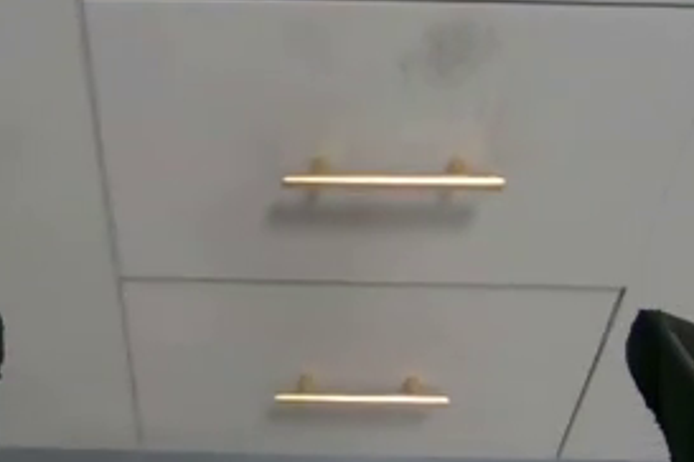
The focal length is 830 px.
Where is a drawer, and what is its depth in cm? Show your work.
Position in the image: (494, 349)
Endpoints: (137, 366), (587, 374)
Apparent size = √((587 − 137)² + (374 − 366)²) = 450 px
True size ≈ 40.4 cm
Distance = focal length × true size ÷ apparent size = 830 × 40.4 ÷ 450 = 74.5 cm
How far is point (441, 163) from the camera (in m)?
0.598
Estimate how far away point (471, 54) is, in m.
0.542
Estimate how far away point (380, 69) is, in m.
0.549
